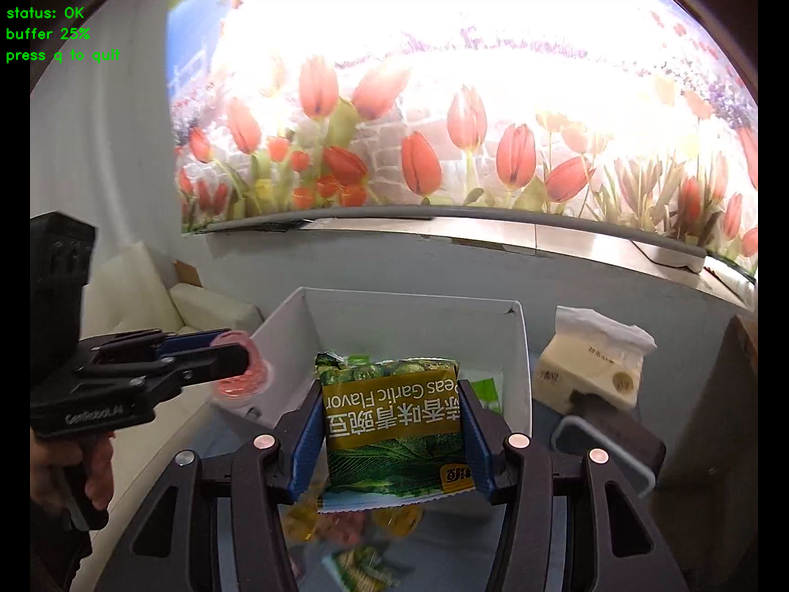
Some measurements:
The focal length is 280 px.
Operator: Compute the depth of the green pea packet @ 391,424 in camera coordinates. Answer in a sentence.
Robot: The green pea packet @ 391,424 appears at a camera distance of 3.9 in.
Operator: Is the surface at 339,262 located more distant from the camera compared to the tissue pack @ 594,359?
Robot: yes
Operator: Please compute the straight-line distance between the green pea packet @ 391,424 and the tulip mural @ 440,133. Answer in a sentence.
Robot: The tulip mural @ 440,133 lies at a distance from the green pea packet @ 391,424 of about 15.5 in.
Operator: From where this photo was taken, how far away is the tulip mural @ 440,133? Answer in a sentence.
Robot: The estimated depth of the tulip mural @ 440,133 from the camera is 14.2 in.
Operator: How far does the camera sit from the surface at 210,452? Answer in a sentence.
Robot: The estimated depth of the surface at 210,452 from the camera is 11.0 in.
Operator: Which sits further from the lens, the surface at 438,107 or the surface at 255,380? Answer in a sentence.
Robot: Looking at the surface at 255,380 and the surface at 438,107, the one further back is the surface at 438,107.
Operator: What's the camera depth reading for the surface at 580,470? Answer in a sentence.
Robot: The distance from the camera to the surface at 580,470 is 2.3 in.
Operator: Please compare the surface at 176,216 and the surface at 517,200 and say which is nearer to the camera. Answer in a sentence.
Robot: Measured from the camera, the closer of the surface at 176,216 and the surface at 517,200 is the surface at 517,200.
